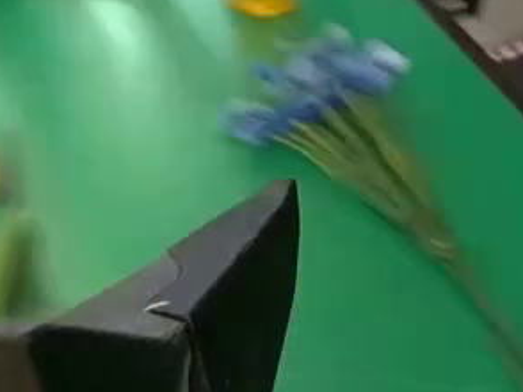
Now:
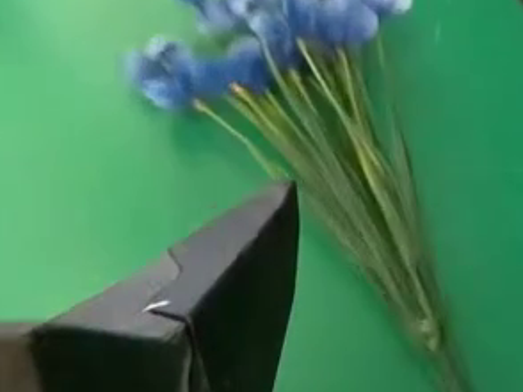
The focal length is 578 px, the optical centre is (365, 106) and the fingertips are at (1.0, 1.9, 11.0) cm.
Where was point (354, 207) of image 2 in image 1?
[391, 189]
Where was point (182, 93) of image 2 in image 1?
[261, 131]
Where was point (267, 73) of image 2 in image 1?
[319, 112]
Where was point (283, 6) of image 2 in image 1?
[324, 70]
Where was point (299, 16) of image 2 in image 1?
[338, 75]
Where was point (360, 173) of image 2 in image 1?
[390, 166]
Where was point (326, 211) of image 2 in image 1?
[373, 192]
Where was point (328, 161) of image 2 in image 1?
[370, 164]
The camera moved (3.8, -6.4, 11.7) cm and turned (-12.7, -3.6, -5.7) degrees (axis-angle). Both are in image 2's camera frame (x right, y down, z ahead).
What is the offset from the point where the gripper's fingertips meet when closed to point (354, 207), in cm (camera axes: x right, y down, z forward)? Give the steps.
In image 1: (391, 189)
Lens distortion: small
Corrected for the turn = (391, 189) rotated by (12.7, 3.6, 5.7) degrees = (425, 64)
Shift in y = 64 - 207 = -143 px
Pixels from centre = 64 - 106 = -42 px
Depth = (focal length * move down - pixels from centre * move ahead) / shift = (578 * (-6.4) - (-42) * 11.7) / (-143) = (-3699.2 - (-491.4)) / (-143) = -3207.8 / (-143) = 22.4 cm
Right of the camera = (x - centre x) * depth / focal length = (354 - 365) * 22.4 / 578 = -0.4 cm
Down from the camera = (y - centre y) * depth / focal length = (207 - 106) * 22.4 / 578 = 3.9 cm
From the fingertips = (right, down, depth) - fingertips = (-0.4, 3.9, 22.4) - (1.0, 1.9, 11.0) = (-1.4, 2.0, 11.4) cm
If I closed now, would that point be between the fingertips? no
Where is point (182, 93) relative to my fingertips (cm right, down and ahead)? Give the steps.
In image 1: (261, 131)
Lens distortion: small
Corrected for the turn = (261, 131) rotated by (12.7, 3.6, 5.7) degrees = (301, -7)
Shift in x = 301 - 182 = 119 px
Pixels from centre = 301 - 365 = -64 px
Depth = (focal length * move right - pixels from centre * move ahead) / shift = (578 * 3.8 - (-64) * 11.7) / 119 = (2196.4 - (-748.8)) / 119 = 2945.2 / 119 = 24.7 cm
Right of the camera = (x - centre x) * depth / focal length = (182 - 365) * 24.7 / 578 = -7.8 cm
Down from the camera = (y - centre y) * depth / focal length = (93 - 106) * 24.7 / 578 = -0.6 cm
From the fingertips = (right, down, depth) - fingertips = (-7.8, -0.6, 24.7) - (1.0, 1.9, 11.0) = (-8.8, -2.5, 13.7) cm
If I closed now, would that point be between the fingertips? no
